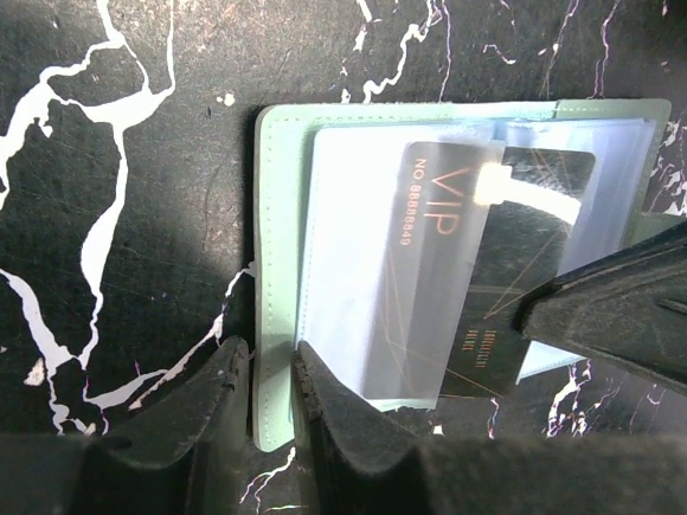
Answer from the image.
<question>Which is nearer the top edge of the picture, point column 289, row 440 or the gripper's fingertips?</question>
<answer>The gripper's fingertips.</answer>
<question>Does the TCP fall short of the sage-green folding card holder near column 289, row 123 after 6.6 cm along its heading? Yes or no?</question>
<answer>No.</answer>
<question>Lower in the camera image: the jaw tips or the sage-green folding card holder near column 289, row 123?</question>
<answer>The jaw tips.</answer>
